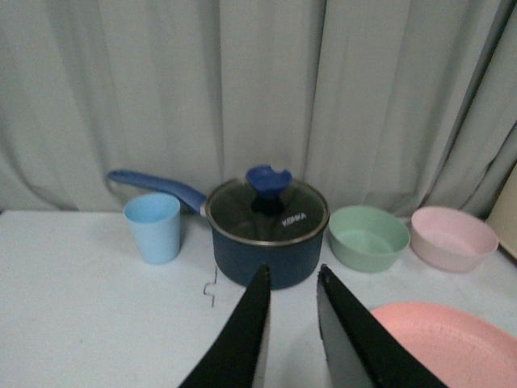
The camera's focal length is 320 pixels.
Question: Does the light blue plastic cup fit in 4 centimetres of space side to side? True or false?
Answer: False.

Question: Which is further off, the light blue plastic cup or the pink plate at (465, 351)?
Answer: The light blue plastic cup.

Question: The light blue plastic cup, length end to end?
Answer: 10.2 centimetres.

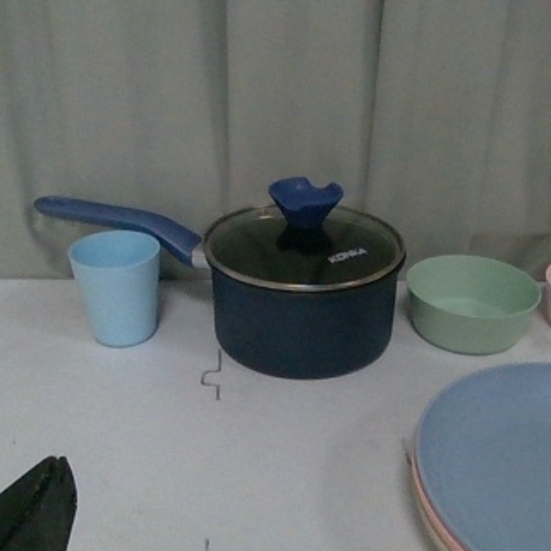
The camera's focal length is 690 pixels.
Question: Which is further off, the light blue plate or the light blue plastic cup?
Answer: The light blue plastic cup.

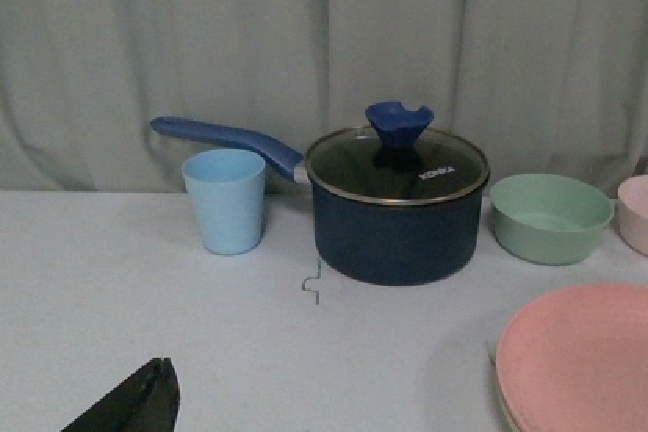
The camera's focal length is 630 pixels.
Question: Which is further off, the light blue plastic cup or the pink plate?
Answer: The light blue plastic cup.

